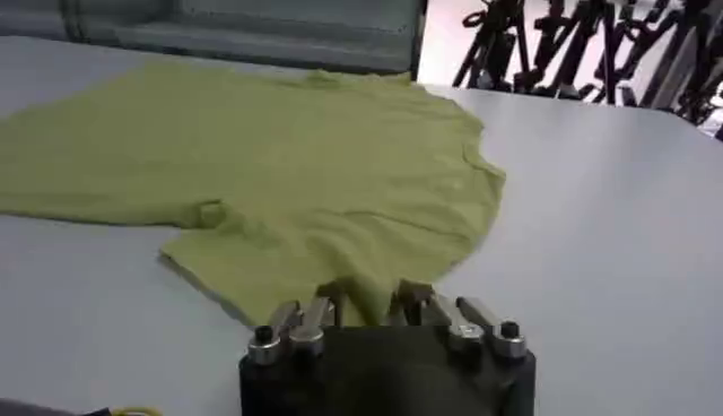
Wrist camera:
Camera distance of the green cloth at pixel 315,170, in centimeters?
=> 31.6 cm from the camera.
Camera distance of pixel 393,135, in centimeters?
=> 37.9 cm from the camera.
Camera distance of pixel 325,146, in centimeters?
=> 35.1 cm from the camera.
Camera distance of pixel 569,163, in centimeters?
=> 36.4 cm from the camera.
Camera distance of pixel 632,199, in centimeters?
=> 32.1 cm from the camera.
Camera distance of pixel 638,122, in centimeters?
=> 47.0 cm from the camera.
